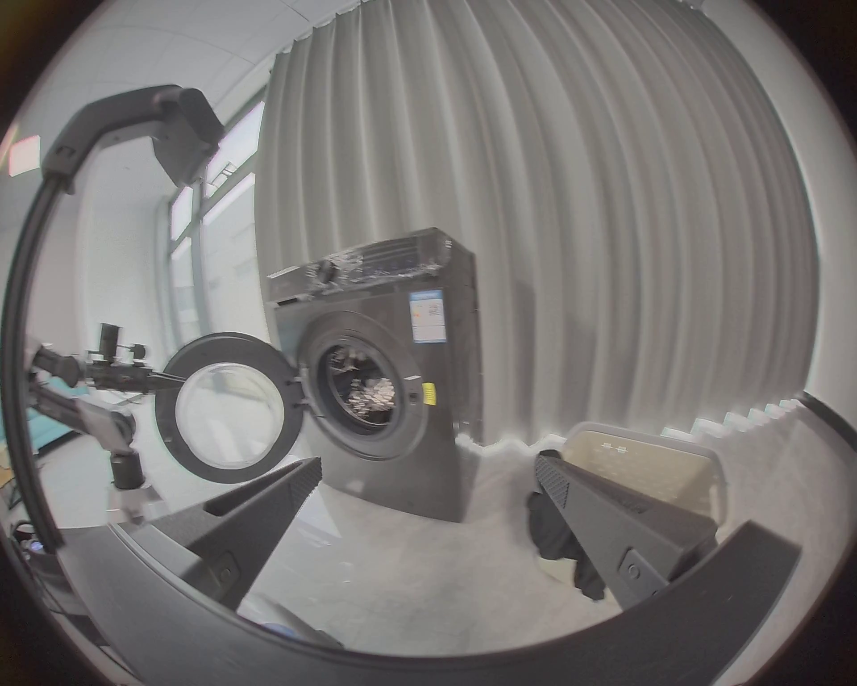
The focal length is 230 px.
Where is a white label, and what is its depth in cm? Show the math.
Position in the image: (426, 303)
Edges: (425, 291), (430, 342)
Span in pixels = √((430 - 425)² + (342 - 291)²) = 51 px
Real span ≈ 10.8 cm
Depth = focal length × real span / span in pixels = 230 × 10.8 / 51 = 48.7 cm
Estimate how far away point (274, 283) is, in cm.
63.3
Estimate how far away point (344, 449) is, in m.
0.687
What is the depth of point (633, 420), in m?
0.739
